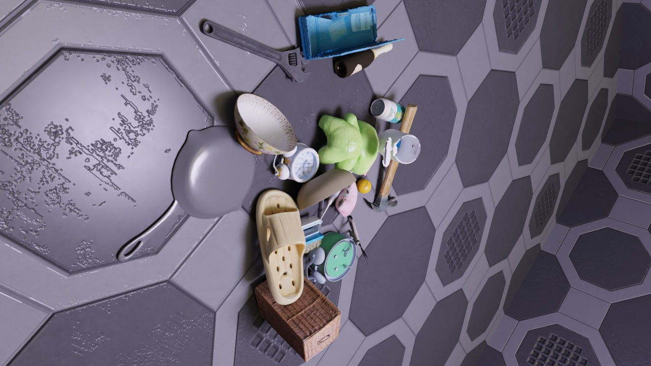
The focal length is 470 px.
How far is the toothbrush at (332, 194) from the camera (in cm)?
120.1
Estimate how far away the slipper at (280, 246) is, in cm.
103.8
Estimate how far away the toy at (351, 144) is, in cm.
114.2
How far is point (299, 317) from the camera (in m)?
1.050
